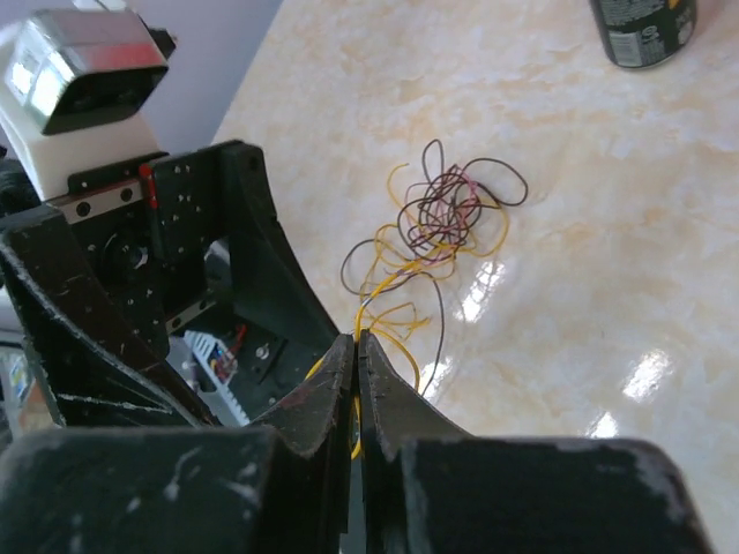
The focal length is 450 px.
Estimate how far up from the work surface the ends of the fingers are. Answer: 21.1 cm
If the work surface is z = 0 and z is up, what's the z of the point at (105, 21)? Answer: 28.4 cm
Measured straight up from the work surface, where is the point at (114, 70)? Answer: 27.9 cm
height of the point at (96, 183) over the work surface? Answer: 26.2 cm
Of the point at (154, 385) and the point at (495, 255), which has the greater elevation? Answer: The point at (154, 385)
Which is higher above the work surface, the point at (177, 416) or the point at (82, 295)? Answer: The point at (82, 295)
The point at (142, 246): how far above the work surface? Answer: 23.2 cm
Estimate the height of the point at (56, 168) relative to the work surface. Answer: 27.8 cm
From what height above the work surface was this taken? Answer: 32.8 cm
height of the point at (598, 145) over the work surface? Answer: 0.0 cm
